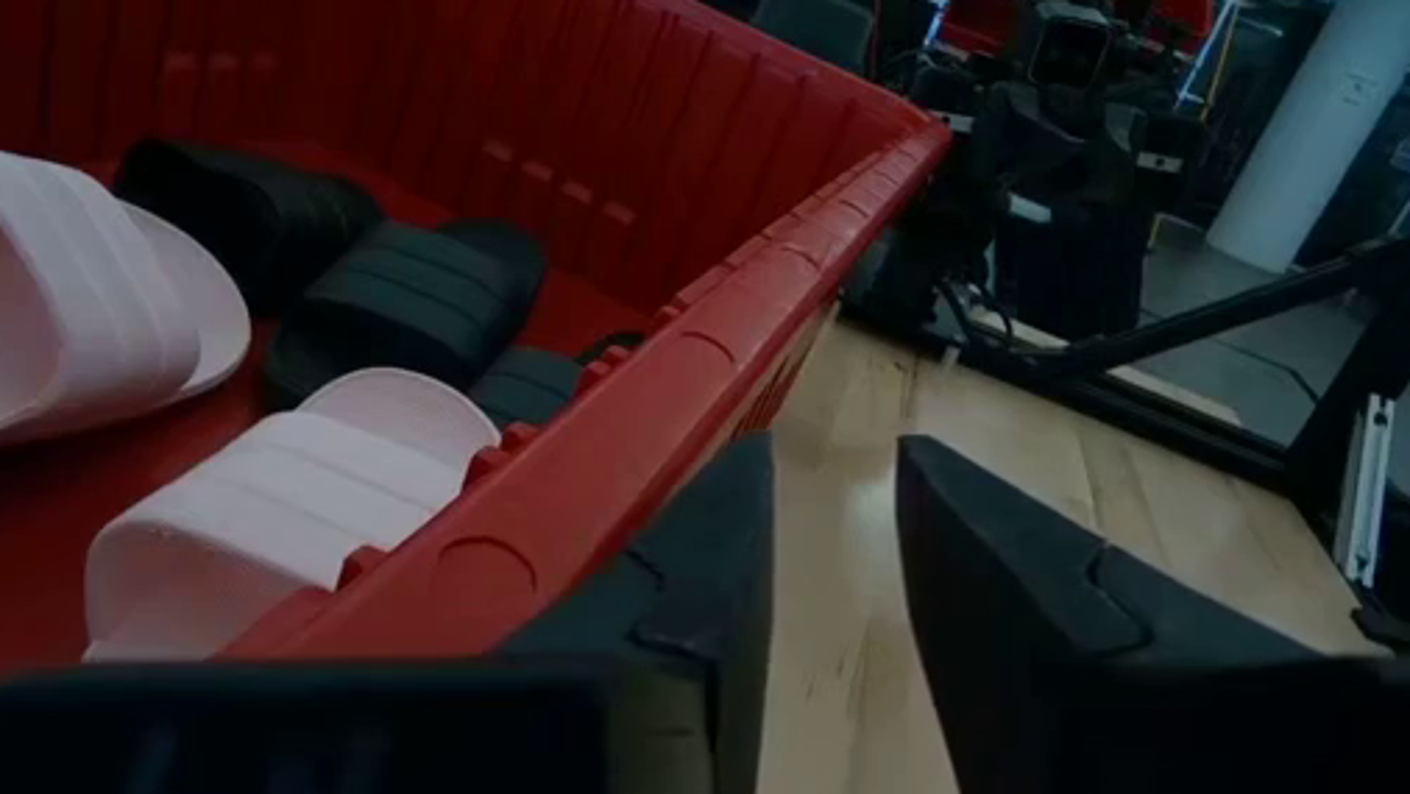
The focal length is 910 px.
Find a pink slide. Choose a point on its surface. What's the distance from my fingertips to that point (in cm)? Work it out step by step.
Where the fingertips would meet: at (840, 484), depth: about 11.0 cm
Pink slide: at (54, 313), depth: about 27.7 cm
Ahead = object depth - fingertip depth = 27.7 - 11.0 = 16.7 cm
Right of the fingertips: about -22.8 cm
Down from the fingertips: about -2.3 cm
Straight-line distance = sqrt(ahead^2 + right^2 + down^2) = sqrt(16.7^2 + (-22.8)^2 + (-2.3)^2) = 28.4 cm
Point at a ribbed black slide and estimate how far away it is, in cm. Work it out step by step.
Location: (419, 305)
Opposite edges: (282, 322), (523, 295)
Apparent size = sqrt((523 - 282)^2 + (322 - 295)^2) = 243 px
Physical size: about 10.5 cm
Depth = focal length * physical size / apparent size = 910 * 10.5 / 243 = 39.3 cm
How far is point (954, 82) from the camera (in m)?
0.57
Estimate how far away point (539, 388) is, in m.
0.35
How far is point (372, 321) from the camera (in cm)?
37.6
